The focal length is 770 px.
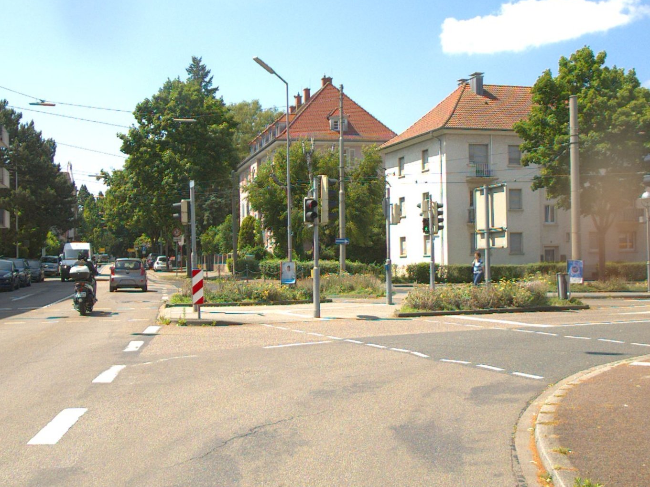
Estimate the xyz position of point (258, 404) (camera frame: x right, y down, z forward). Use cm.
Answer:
(-69, 159, 792)

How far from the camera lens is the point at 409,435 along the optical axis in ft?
21.9

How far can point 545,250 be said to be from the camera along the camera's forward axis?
183ft

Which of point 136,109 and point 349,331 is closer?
point 349,331

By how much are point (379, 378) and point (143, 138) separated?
4478cm

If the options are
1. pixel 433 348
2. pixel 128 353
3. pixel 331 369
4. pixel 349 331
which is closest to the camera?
pixel 331 369

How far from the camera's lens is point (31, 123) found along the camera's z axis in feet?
217

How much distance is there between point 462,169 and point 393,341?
40.8 metres

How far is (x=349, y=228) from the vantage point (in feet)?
158

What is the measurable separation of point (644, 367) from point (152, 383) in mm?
6381

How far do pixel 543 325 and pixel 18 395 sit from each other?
12086 mm

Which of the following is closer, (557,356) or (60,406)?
(60,406)

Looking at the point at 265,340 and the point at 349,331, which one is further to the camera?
the point at 349,331

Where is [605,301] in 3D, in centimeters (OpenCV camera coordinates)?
(921, 183, 2588)

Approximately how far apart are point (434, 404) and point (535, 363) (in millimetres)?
3654

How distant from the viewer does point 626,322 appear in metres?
18.0

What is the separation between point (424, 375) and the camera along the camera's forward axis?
1004 centimetres

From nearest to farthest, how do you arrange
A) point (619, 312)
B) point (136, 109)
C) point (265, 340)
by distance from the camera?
point (265, 340) → point (619, 312) → point (136, 109)

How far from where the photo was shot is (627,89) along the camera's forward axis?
4112cm

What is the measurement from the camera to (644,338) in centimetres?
1451

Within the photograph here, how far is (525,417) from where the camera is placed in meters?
7.50

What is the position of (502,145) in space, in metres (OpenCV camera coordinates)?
(12.21, -6.43, 54.25)

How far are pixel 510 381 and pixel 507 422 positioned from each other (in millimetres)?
2503
